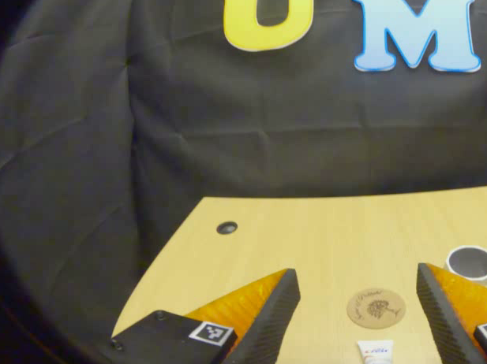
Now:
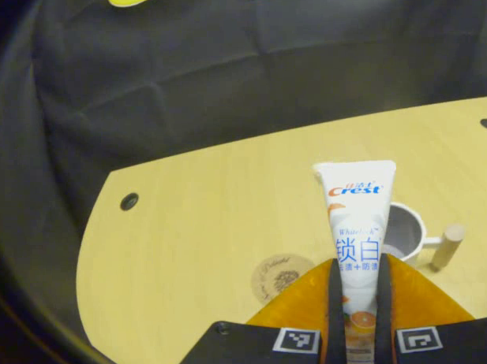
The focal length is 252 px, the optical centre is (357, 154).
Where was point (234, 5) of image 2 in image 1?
[344, 75]
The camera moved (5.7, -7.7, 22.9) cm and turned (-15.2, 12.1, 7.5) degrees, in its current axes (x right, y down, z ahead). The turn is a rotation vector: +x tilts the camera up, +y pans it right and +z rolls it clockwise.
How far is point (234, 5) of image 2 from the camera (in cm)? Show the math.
In image 1: (344, 75)
Lens distortion: too large to triangulate
Estimated depth ≈ 46.8 cm
